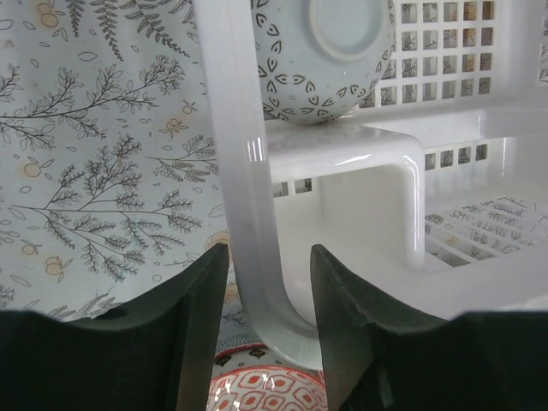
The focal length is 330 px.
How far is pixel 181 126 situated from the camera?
0.777 ft

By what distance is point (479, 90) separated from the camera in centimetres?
28.6

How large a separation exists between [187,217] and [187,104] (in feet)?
0.267

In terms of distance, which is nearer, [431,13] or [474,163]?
[431,13]

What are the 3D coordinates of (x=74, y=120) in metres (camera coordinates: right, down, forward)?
(-0.133, -0.060, 0.217)

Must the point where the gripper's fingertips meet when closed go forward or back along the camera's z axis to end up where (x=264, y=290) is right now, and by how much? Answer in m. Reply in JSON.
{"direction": "back", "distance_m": 0.025}

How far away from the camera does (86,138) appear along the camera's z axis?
22.1 cm

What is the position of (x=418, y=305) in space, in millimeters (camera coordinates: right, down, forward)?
(63, 42, 147)

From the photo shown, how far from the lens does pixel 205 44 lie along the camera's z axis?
103 millimetres

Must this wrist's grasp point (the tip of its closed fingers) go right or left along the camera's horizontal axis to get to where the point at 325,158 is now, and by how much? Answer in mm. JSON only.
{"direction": "right", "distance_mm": 26}

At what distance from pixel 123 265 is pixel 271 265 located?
16.5 centimetres

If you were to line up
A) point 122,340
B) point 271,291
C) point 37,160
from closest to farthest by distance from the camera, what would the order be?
point 122,340 < point 271,291 < point 37,160

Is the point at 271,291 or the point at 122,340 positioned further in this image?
the point at 271,291

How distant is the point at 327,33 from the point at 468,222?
249 mm

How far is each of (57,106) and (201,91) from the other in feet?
0.304

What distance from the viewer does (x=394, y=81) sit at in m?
0.260

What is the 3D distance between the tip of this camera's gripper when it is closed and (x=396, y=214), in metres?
0.080

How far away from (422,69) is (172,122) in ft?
0.662

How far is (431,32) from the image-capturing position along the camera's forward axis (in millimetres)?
263

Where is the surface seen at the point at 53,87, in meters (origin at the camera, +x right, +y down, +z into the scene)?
(-0.142, -0.079, 0.210)

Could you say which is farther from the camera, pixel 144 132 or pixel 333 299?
pixel 144 132

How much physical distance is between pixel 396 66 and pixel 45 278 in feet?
0.995

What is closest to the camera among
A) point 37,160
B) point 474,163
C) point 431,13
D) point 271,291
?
point 271,291

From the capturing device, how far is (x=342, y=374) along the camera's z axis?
85 mm

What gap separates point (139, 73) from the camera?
0.222 meters

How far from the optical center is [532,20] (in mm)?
277

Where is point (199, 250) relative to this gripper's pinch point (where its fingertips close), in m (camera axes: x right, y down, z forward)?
(-0.056, 0.012, 0.110)
